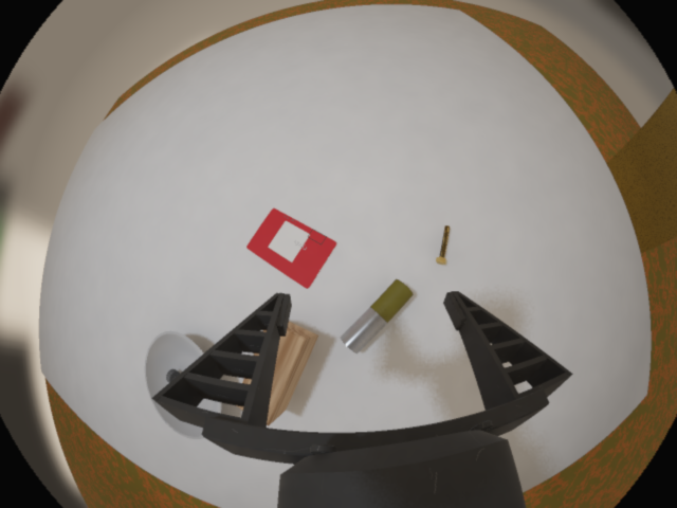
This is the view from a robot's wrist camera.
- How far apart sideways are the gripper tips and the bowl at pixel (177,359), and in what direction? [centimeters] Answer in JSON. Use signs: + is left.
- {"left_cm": 20.4}
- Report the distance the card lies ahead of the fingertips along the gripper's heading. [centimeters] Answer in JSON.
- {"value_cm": 13.1}
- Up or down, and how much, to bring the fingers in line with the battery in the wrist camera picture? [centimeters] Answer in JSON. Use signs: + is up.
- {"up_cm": -7.3}
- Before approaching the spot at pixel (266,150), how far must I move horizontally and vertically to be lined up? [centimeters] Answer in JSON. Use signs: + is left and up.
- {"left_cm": 10.8, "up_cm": 3.7}
